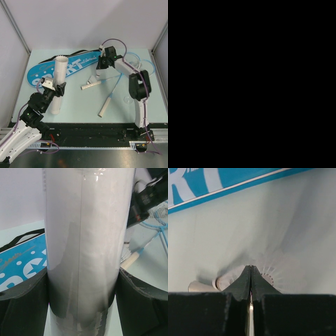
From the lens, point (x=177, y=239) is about 30.0 cm away.
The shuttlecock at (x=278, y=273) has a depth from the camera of 21.9 cm.
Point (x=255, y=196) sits 21.4 cm from the camera.
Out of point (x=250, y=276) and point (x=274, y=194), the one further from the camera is point (x=274, y=194).
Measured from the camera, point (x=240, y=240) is 23.8 cm away.
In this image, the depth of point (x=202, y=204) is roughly 25.7 cm.
